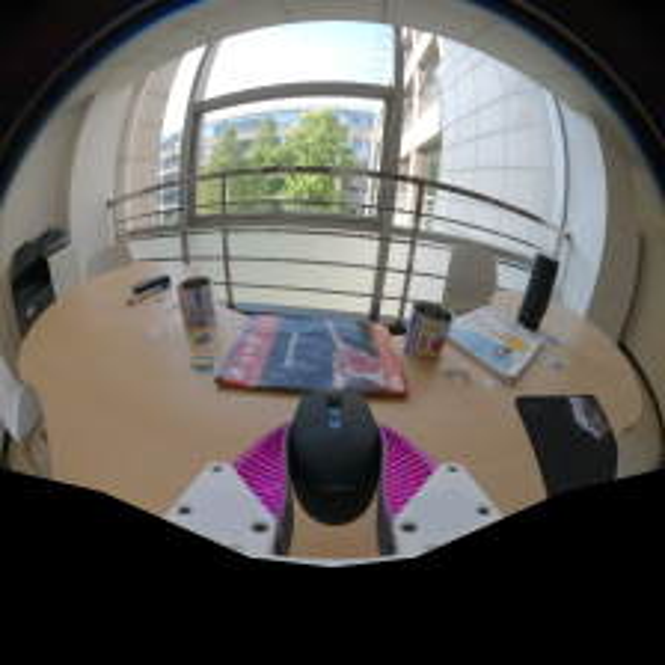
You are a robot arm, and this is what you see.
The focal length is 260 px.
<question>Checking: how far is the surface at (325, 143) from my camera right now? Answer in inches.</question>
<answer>Approximately 53.8 in.</answer>
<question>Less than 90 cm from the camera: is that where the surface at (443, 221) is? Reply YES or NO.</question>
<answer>NO</answer>
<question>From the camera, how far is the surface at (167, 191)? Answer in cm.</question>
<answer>I'd say 154.6 cm.</answer>
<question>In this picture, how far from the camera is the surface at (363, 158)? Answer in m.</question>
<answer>Maybe 1.410 m.</answer>
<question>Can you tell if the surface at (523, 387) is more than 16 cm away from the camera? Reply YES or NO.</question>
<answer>YES</answer>
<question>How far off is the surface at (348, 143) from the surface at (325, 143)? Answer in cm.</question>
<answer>Straight line: 15.5 cm.</answer>
